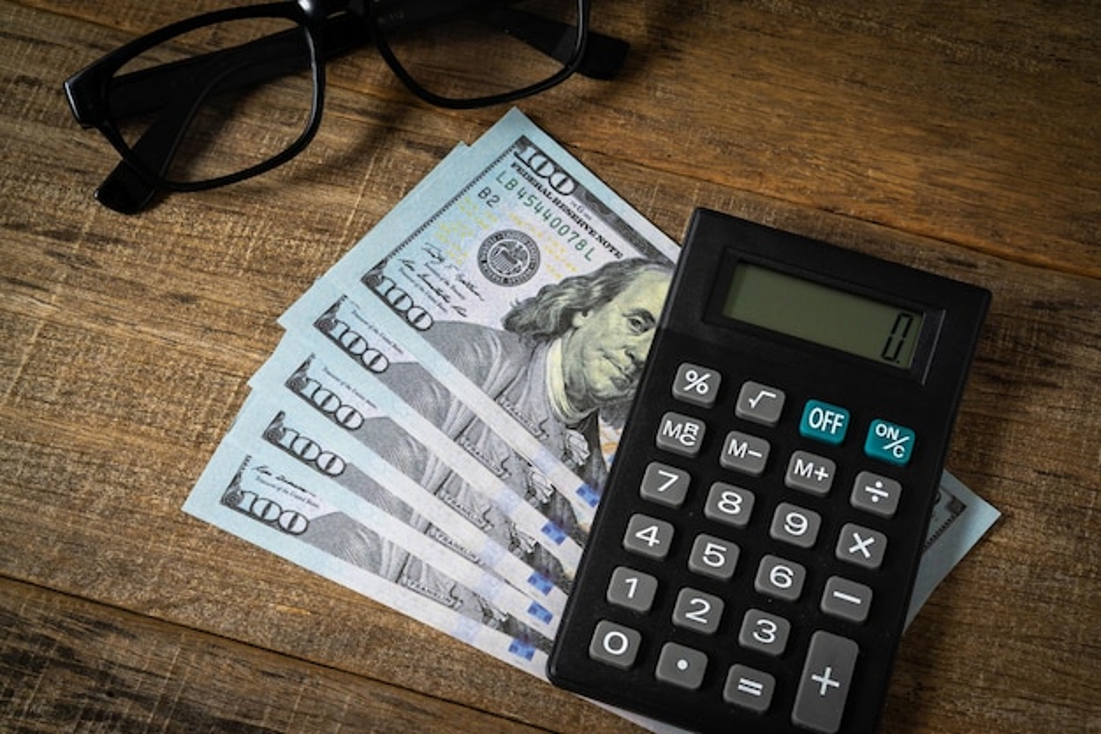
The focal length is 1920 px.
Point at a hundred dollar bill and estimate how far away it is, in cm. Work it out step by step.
Pixel: (514, 305)
Edge pixels: (451, 178), (602, 484)
Apparent size = √((602 - 451)² + (484 - 178)²) = 341 px
Real size ≈ 8.8 cm
Distance from the camera = focal length × real size / apparent size = 1920 × 8.8 / 341 = 49.5 cm
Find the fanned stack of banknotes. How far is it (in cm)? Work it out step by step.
Pixel: (466, 398)
Edge pixels: (220, 525), (678, 250)
Apparent size = √((678 - 220)² + (525 - 250)²) = 534 px
Real size ≈ 13.4 cm
Distance from the camera = focal length × real size / apparent size = 1920 × 13.4 / 534 = 48.2 cm
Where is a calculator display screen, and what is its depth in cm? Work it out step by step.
Pixel: (823, 315)
Edge pixels: (730, 287), (917, 342)
Apparent size = √((917 - 730)² + (342 - 287)²) = 195 px
Real size ≈ 4.7 cm
Distance from the camera = focal length × real size / apparent size = 1920 × 4.7 / 195 = 46.3 cm
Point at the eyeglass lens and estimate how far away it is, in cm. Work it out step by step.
Pixel: (218, 99)
Edge pixels: (122, 134), (310, 64)
Apparent size = √((310 - 122)² + (134 - 64)²) = 201 px
Real size ≈ 5.3 cm
Distance from the camera = focal length × real size / apparent size = 1920 × 5.3 / 201 = 50.6 cm
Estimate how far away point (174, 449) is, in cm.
47.8
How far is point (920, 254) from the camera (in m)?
0.493
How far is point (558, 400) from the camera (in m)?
0.484
